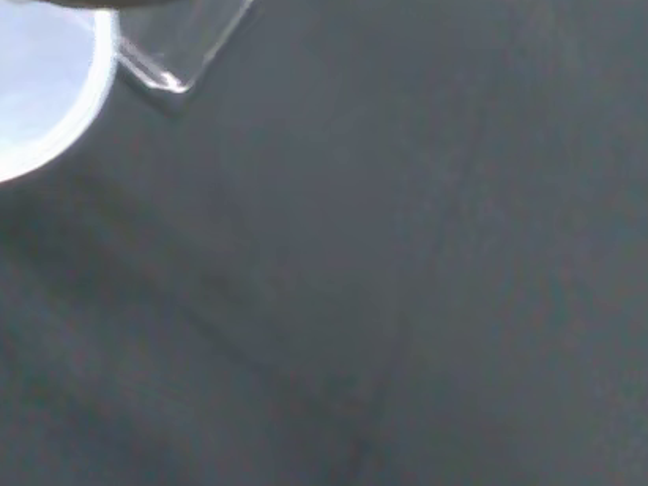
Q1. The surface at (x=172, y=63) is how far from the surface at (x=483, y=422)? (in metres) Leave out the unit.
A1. 0.240

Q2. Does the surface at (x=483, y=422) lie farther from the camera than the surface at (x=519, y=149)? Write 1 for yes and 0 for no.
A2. 0

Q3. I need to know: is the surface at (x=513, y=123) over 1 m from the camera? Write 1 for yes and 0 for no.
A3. 0

